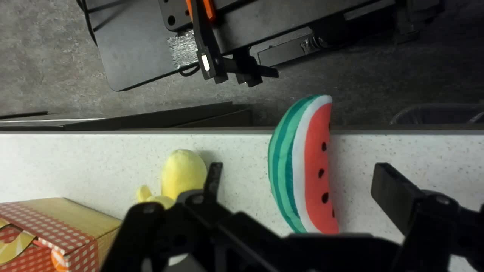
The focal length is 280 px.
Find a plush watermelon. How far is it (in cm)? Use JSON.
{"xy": [300, 140], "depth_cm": 22.0}
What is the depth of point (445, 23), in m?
0.862
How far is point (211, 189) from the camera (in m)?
0.126
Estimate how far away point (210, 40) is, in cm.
30.4
